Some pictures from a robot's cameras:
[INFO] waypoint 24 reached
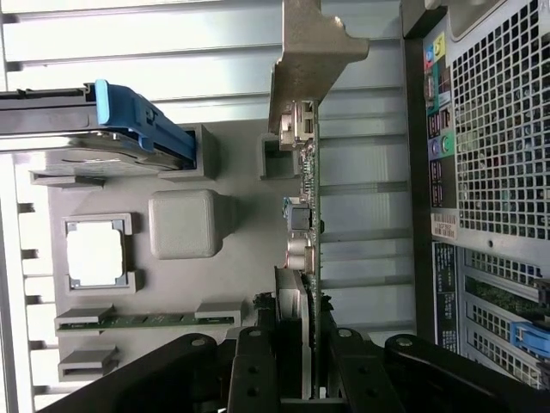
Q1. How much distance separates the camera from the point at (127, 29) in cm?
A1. Roughly 28.4 cm from the viewpoint.

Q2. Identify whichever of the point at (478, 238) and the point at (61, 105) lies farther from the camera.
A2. The point at (478, 238) sits farther back.

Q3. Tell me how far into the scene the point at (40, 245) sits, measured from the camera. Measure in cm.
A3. It's roughly 29.1 cm from the lens.

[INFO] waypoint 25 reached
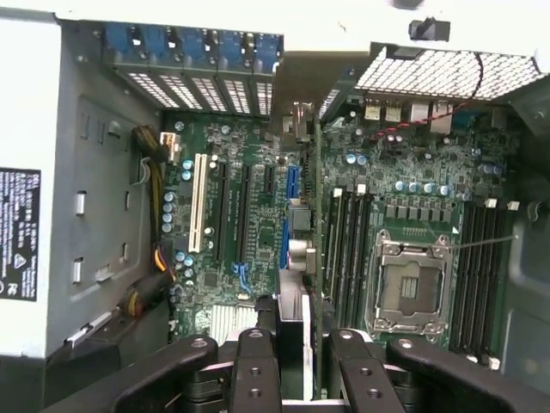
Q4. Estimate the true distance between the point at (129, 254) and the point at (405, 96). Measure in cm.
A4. My estimate is 25.1 cm.

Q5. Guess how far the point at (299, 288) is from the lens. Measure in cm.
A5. It's roughly 13.2 cm from the lens.

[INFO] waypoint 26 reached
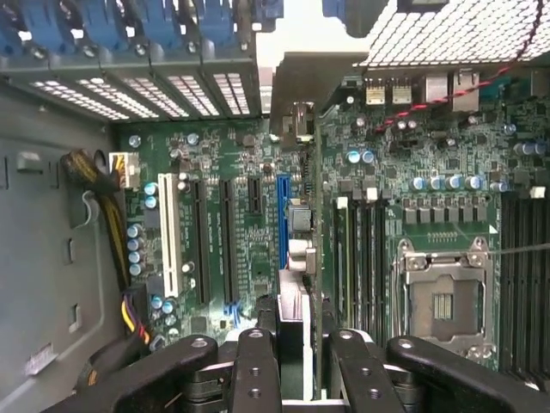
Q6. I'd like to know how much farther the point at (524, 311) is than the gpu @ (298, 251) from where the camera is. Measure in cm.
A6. I'd say 12.4 cm.

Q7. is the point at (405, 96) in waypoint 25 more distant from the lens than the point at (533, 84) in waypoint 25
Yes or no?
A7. yes

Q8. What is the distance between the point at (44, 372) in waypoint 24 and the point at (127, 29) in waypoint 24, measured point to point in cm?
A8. About 30.6 cm, straight-line.

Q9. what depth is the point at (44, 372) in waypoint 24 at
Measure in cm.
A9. It's roughly 29.4 cm from the lens.

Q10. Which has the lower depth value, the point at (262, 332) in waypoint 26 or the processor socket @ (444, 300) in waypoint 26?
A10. The point at (262, 332) in waypoint 26.

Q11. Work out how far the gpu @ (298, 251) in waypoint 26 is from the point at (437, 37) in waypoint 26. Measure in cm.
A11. About 12.9 cm, straight-line.

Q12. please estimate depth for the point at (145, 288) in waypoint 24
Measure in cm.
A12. The camera is 28.3 cm from the point at (145, 288) in waypoint 24.

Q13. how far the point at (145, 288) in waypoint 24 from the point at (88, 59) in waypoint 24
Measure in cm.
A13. I'd say 20.1 cm.

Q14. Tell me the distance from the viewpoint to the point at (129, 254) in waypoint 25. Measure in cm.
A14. That's 26.2 cm.

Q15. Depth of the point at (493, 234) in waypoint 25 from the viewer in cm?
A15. 30.7 cm from the camera.

